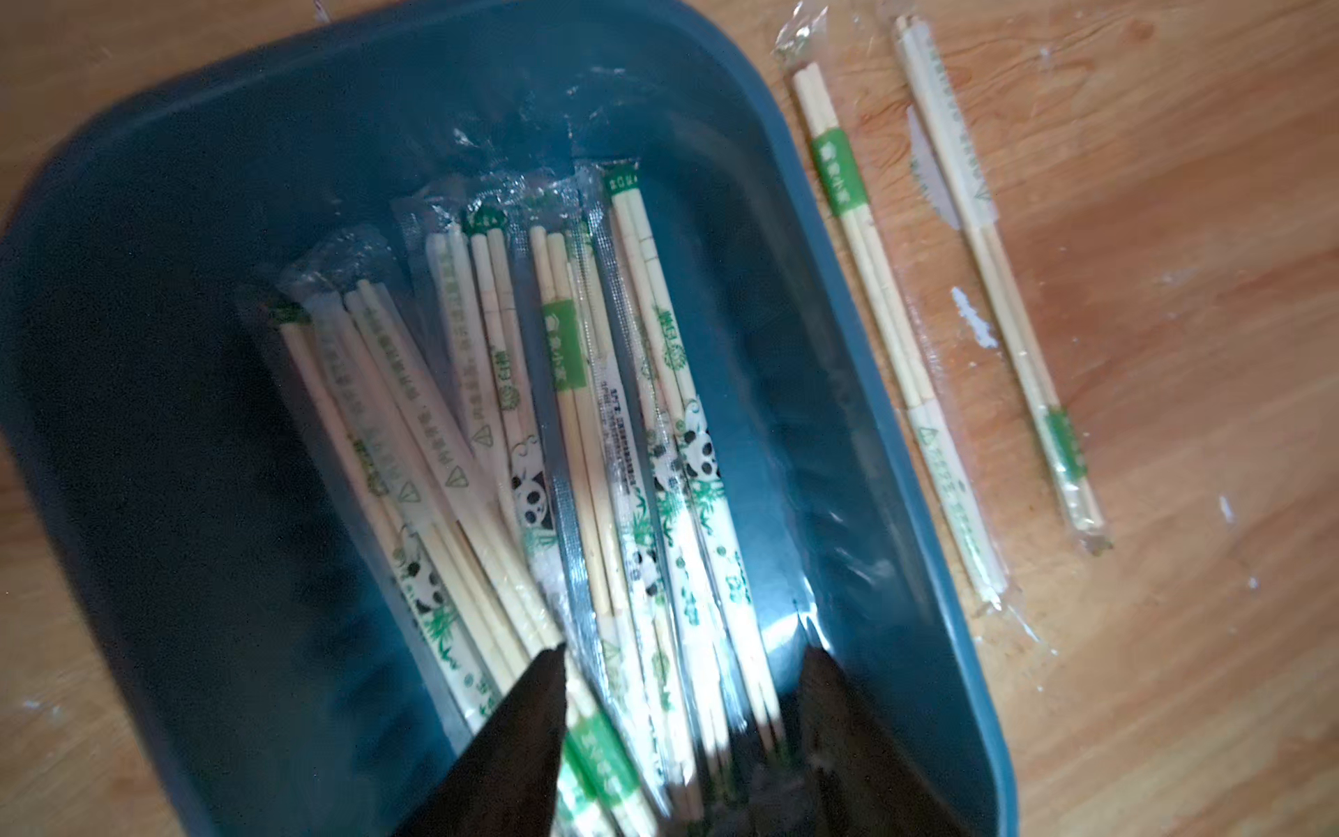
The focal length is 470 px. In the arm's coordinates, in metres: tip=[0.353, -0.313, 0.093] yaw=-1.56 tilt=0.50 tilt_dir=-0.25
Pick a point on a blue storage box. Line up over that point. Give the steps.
Blue storage box: at (244, 623)
Where the gripper would land: (647, 567)
Gap right in the picture ≈ -0.099 m
Gap up in the picture ≈ 0.003 m
Picture right, in the arm's axes = (cos(yaw), sin(yaw)) = (cos(-1.56), sin(-1.56)) = (0.011, -1.000)
Picture up, in the arm's axes = (-sin(yaw), cos(yaw)) = (1.000, 0.011)
Move = gap right × picture right + gap up × picture up = -0.099 × (0.011, -1.000) + 0.003 × (1.000, 0.011) = (0.002, 0.099) m
New position = tip + move = (0.353, -0.313) + (0.002, 0.099) = (0.355, -0.214) m
Distance to move = √(0.002² + 0.099²) = 0.099 m
Already lined up (within 0.02 m)? 0.099 ≥ 0.02, so no
